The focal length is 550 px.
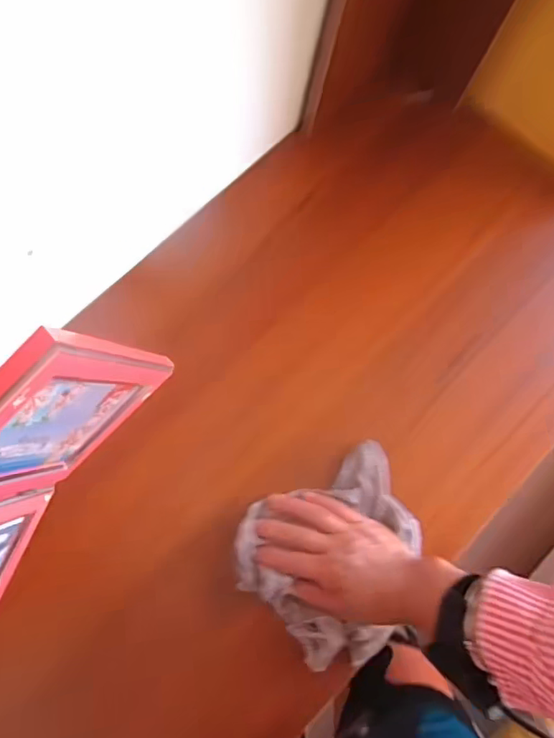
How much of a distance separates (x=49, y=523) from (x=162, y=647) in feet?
0.550

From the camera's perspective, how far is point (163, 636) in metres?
0.550

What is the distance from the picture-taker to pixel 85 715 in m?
0.513

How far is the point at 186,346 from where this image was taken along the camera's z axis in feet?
1.937

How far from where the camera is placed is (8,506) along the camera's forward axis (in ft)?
1.367

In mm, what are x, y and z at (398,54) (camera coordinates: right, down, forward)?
(138, -361, 629)

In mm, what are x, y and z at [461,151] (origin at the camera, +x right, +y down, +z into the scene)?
(213, -254, 648)

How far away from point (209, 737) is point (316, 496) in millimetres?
250

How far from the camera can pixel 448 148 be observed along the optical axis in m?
0.645

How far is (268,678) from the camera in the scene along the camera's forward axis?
0.541m

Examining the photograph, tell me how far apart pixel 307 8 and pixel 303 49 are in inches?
1.62

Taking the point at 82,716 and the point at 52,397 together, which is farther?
the point at 82,716

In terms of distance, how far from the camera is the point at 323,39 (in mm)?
522

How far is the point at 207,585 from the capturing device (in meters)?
0.564

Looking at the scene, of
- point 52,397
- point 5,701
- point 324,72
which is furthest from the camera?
point 324,72

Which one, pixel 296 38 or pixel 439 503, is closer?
pixel 296 38

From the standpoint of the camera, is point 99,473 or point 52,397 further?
point 99,473

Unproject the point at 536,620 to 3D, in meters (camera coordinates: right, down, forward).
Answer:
(0.177, 0.173, 0.392)

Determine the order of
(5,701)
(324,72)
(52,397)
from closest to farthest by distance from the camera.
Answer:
(52,397) < (5,701) < (324,72)

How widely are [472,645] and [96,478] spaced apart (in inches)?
14.47

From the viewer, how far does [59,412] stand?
1.169 feet

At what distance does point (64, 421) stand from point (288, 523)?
0.248 metres

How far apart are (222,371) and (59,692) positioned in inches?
13.52
